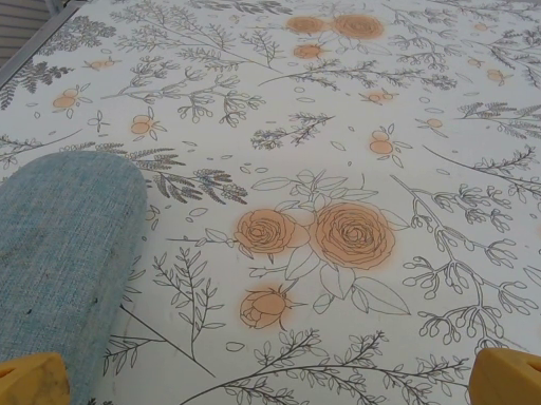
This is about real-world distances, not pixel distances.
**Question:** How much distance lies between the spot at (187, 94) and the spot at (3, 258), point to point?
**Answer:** My estimate is 6.3 inches.

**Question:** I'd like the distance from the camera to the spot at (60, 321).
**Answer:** Maybe 5.2 inches.

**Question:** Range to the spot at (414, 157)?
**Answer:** I'd say 9.2 inches.

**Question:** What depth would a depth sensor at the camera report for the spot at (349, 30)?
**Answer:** 12.9 inches.

